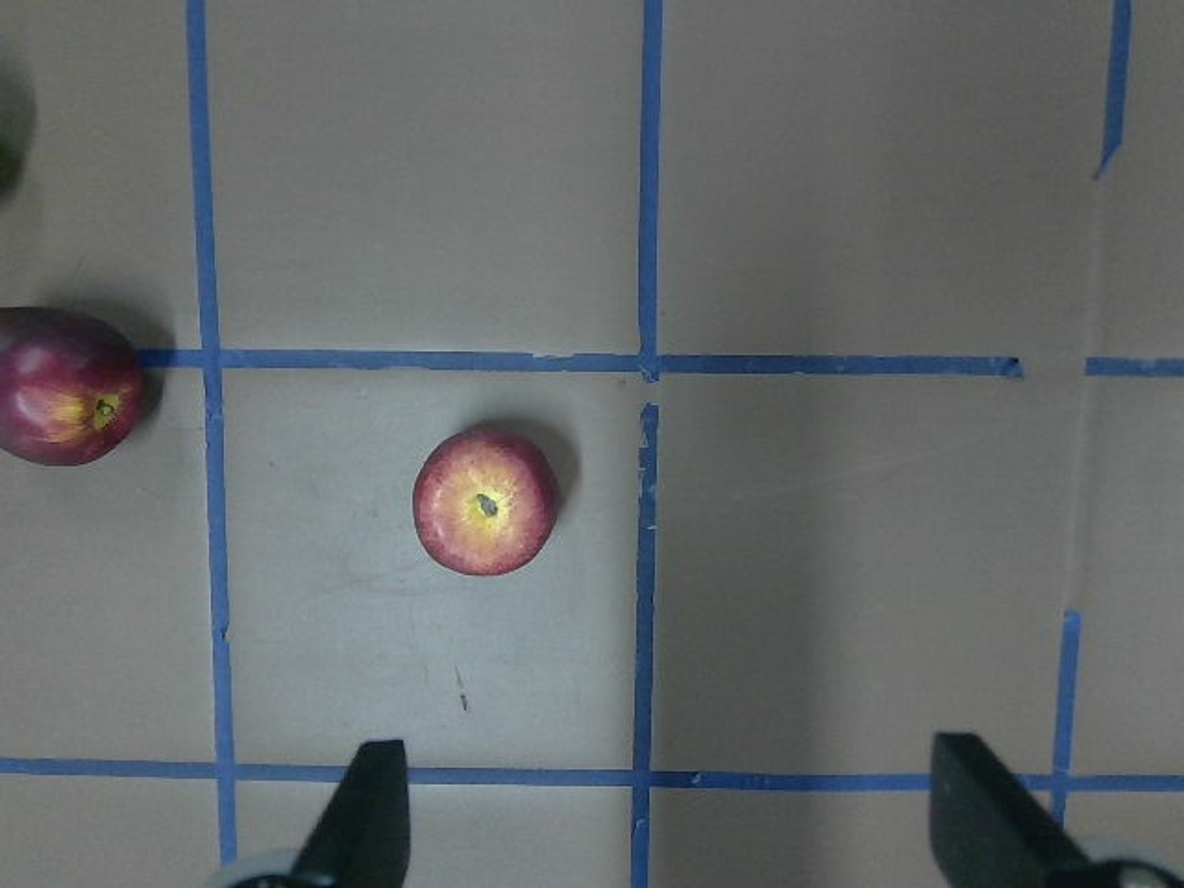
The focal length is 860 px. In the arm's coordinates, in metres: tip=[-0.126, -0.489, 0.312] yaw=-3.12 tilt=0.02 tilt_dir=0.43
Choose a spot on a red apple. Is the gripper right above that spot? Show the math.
Red apple: pixel (485, 502)
Where the gripper would land: (627, 486)
Offset right in the image ≈ -0.071 m
Offset up in the image ≈ 0.002 m
Image right, in the arm's axes = (cos(yaw), sin(yaw)) = (cos(-3.12), sin(-3.12)) = (-1.000, -0.022)
Image up, in the arm's axes = (-sin(yaw), cos(yaw)) = (0.022, -1.000)
Move = offset right × image right + offset up × image up = -0.071 × (-1.000, -0.022) + 0.002 × (0.022, -1.000) = (0.071, 0.000) m
Target = tip + move = (-0.126, -0.489) + (0.071, 0.000) = (-0.055, -0.489) m
Distance to move = √(0.071² + 0.000²) = 0.071 m
Lined up (within 0.02 m)? 0.071 ≥ 0.02, so no
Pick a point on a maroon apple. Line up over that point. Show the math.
Maroon apple: pixel (63, 385)
Where the gripper would land: (627, 486)
Offset right in the image ≈ -0.277 m
Offset up in the image ≈ 0.060 m
Image right, in the arm's axes = (cos(yaw), sin(yaw)) = (cos(-3.12), sin(-3.12)) = (-1.000, -0.022)
Image up, in the arm's axes = (-sin(yaw), cos(yaw)) = (0.022, -1.000)
Move = offset right × image right + offset up × image up = -0.277 × (-1.000, -0.022) + 0.060 × (0.022, -1.000) = (0.278, -0.054) m
Target = tip + move = (-0.126, -0.489) + (0.278, -0.054) = (0.152, -0.543) m
Distance to move = √(0.278² + (-0.054)²) = 0.283 m
Already lined up (within 0.02 m)? 0.283 ≥ 0.02, so no
